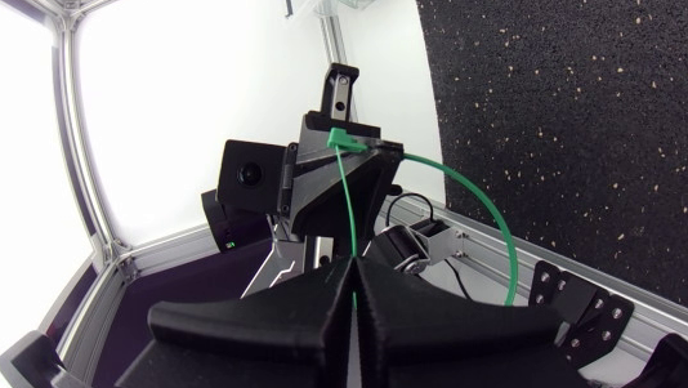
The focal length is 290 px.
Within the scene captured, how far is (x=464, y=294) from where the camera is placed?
555 millimetres

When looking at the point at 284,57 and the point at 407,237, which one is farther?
the point at 284,57

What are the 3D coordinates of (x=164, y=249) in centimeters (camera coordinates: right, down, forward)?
(-48.3, 15.1, 67.1)

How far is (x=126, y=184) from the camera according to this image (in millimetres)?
624

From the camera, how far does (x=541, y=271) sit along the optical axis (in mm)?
312

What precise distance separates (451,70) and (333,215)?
0.354 metres

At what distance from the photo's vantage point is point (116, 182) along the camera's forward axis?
0.608 m

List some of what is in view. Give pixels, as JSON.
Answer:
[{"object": "green cable tie", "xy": [340, 139]}]

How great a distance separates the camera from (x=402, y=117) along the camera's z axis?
589 mm

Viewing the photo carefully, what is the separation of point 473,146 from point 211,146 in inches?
24.25

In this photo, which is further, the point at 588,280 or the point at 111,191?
the point at 111,191

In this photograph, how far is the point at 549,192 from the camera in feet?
1.003

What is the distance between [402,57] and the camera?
516 mm

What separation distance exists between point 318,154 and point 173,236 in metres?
0.719

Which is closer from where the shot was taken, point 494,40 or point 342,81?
point 342,81

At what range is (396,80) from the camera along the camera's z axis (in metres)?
0.566

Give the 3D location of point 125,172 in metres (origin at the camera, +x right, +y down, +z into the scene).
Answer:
(-0.578, -0.052, 0.615)

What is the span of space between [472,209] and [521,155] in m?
0.148
